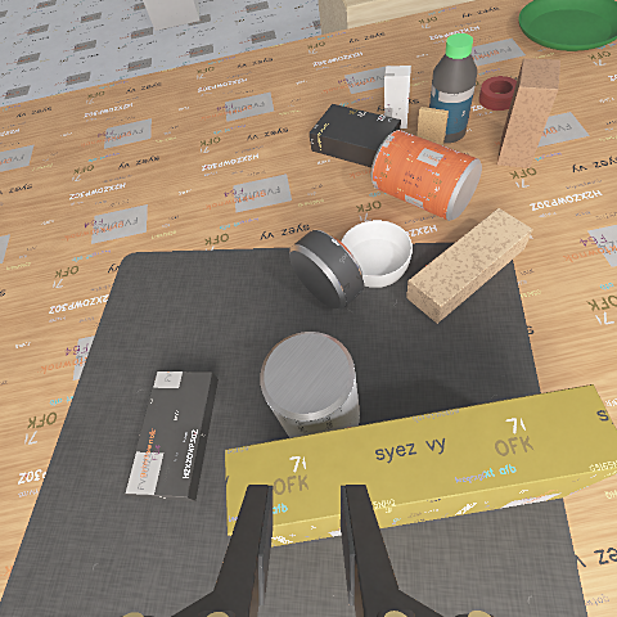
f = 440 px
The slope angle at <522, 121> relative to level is 90°.
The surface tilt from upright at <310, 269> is 0°.
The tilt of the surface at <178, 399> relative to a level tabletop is 0°.
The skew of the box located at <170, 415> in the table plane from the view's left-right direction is 86°.
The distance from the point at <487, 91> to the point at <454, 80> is 12 cm.
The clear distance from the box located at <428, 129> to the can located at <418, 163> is 5 cm.
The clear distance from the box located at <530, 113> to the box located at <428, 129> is 7 cm.
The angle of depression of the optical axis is 58°.
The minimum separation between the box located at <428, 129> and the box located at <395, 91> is 3 cm.
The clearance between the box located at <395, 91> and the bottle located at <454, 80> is 3 cm.
